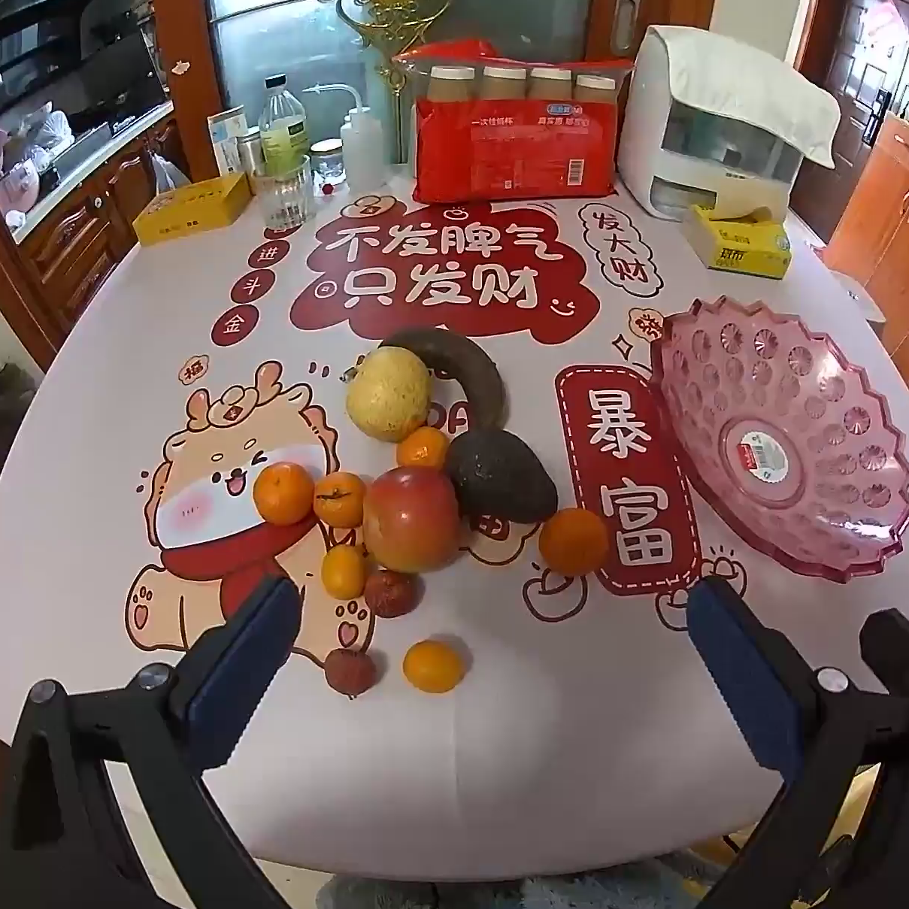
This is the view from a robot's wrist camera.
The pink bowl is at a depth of 369 mm.
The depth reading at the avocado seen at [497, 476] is 296 mm.
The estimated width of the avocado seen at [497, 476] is 70 mm.
